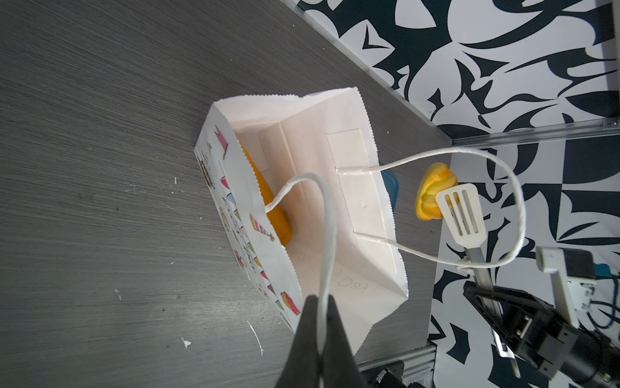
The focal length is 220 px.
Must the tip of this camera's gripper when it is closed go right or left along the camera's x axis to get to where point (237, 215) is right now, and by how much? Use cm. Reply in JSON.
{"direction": "left", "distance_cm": 6.6}

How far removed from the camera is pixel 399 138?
67.3cm

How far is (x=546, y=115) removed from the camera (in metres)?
0.64

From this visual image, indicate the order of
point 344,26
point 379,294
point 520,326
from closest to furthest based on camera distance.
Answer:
point 379,294 < point 520,326 < point 344,26

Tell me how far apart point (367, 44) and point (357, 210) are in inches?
18.54

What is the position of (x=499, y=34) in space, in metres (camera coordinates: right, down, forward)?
(0.384, -0.300, 0.454)

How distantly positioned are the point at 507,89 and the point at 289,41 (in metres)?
0.59

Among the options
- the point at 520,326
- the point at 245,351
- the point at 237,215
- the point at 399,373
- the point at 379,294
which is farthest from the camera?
the point at 399,373

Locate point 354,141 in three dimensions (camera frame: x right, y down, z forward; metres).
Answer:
(0.038, -0.042, 0.212)

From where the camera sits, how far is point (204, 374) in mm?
368

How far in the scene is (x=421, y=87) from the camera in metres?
0.65

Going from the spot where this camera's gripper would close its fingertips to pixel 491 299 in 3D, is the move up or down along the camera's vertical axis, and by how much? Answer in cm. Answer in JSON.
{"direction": "down", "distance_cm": 9.6}

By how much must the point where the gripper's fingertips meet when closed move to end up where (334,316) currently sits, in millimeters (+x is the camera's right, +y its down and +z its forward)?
(8, -7, -15)

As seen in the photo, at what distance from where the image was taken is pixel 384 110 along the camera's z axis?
63.1 cm

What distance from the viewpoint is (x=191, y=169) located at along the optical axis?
1.151 feet

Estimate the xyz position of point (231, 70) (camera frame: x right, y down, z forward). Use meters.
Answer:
(-0.150, -0.194, 0.385)

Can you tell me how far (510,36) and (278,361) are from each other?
2.604 ft

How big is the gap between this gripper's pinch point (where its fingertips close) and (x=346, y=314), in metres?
0.13

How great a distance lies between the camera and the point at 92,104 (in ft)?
0.94

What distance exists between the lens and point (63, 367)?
276 millimetres

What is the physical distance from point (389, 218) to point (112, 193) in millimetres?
364

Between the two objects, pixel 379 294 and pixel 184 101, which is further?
pixel 184 101

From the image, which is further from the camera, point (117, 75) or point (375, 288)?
point (117, 75)

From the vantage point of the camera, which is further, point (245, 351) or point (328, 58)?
point (328, 58)

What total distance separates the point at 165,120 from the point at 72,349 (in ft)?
1.01

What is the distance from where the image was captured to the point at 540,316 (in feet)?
0.87

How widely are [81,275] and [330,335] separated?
0.38m
